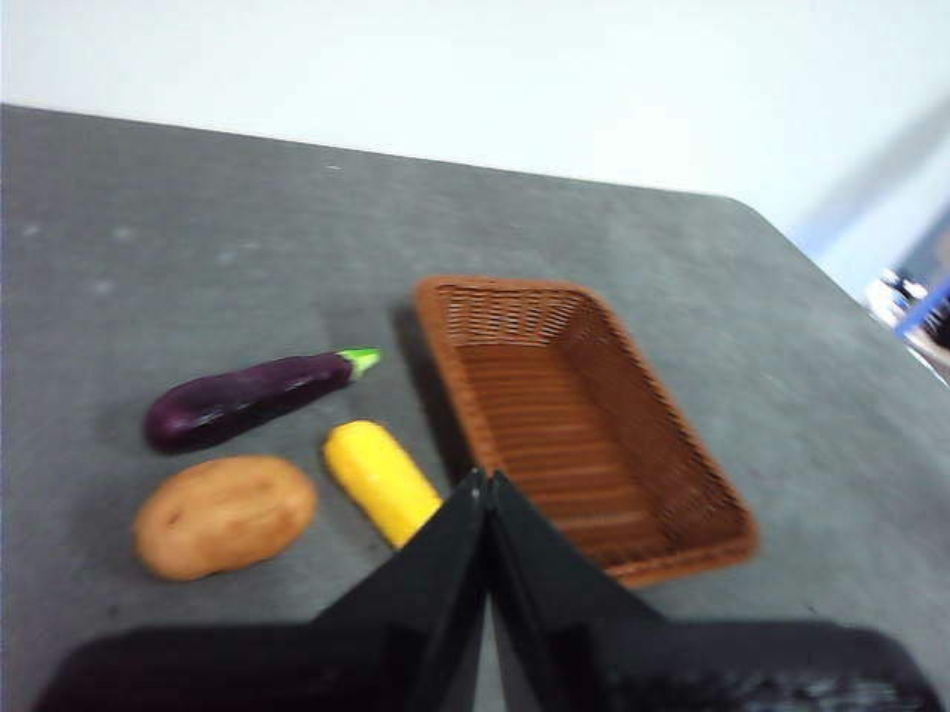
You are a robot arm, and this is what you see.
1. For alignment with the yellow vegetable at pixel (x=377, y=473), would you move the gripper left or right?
left
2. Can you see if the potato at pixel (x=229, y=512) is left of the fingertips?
yes
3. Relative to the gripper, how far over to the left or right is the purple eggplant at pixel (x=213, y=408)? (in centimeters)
17.0 centimeters left
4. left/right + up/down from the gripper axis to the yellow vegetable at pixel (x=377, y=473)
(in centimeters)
6.9 centimeters left, then 14.9 centimeters down
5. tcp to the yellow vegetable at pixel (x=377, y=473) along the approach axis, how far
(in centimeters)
26.2 centimeters
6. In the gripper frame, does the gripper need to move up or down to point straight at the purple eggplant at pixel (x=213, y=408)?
down
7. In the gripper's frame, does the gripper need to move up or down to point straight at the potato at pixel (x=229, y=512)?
down
